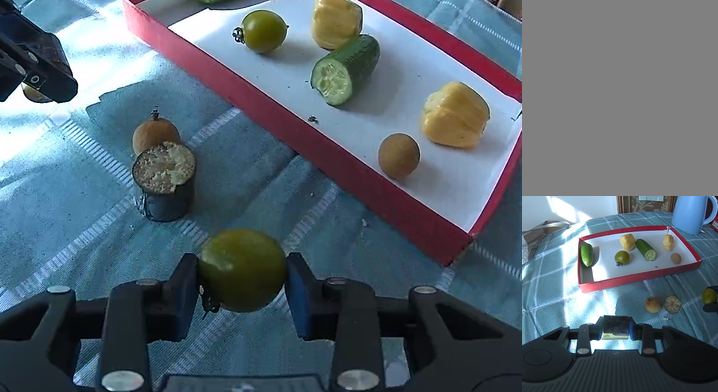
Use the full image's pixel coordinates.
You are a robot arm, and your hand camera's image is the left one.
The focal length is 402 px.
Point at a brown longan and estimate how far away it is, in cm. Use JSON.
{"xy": [155, 136], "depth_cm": 23.2}
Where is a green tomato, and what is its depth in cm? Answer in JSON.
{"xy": [244, 270], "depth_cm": 12.8}
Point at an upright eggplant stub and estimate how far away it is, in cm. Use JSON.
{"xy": [165, 181], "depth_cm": 20.6}
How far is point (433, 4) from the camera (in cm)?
41.2
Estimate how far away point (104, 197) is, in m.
0.231
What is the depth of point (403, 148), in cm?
23.4
